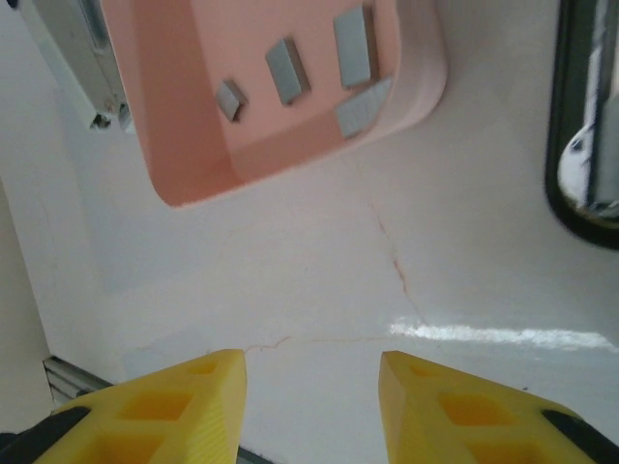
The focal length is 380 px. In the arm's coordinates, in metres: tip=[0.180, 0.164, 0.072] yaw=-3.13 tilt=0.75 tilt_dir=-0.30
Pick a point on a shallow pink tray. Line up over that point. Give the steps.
Shallow pink tray: at (179, 47)
Spot straight below the gripper: (426, 290)
Gap right in the image ≈ -0.128 m
Gap up in the image ≈ 0.096 m
Image right, in the arm's axes = (cos(yaw), sin(yaw)) = (cos(-3.13), sin(-3.13)) = (-1.000, -0.012)
Image up, in the arm's axes = (-sin(yaw), cos(yaw)) = (0.012, -1.000)
Move = gap right · image right + gap up · image up = -0.128 · (-1.000, -0.012) + 0.096 · (0.012, -1.000) = (0.129, -0.094) m
Goal = tip + move = (0.180, 0.164) + (0.129, -0.094) = (0.309, 0.070) m
Distance to move = √(0.129² + (-0.094)²) = 0.160 m
Already lined up (within 0.02 m)? 0.160 ≥ 0.02, so no
